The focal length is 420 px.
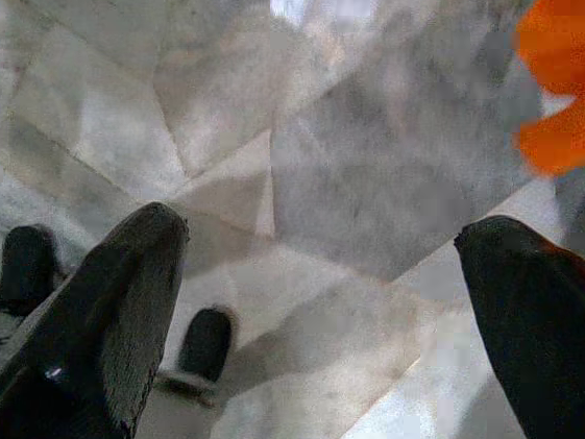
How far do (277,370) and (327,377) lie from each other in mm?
77

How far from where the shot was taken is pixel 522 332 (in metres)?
0.077

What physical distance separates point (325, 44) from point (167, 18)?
0.815 feet

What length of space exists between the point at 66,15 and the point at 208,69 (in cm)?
23.0

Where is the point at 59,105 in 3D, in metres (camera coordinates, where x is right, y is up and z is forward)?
(-0.353, 0.173, 0.630)

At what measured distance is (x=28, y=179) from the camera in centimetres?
62.6

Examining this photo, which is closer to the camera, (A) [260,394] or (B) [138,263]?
(B) [138,263]

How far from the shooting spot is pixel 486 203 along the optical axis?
678 mm

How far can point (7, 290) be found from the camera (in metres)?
0.570

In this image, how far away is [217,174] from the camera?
646mm

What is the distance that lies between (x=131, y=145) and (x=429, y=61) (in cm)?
48.3

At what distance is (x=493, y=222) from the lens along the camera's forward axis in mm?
95

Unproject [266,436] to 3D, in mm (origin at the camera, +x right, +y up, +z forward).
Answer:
(-39, -325, 634)

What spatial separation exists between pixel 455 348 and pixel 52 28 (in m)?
0.789

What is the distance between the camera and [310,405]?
64.0cm

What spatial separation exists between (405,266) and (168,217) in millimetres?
607

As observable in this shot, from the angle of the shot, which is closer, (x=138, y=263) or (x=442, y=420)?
(x=138, y=263)

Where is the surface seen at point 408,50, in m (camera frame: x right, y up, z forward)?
(0.184, 0.267, 0.662)

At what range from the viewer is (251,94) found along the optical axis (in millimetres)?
648

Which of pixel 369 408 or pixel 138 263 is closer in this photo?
pixel 138 263

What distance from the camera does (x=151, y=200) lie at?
639 millimetres
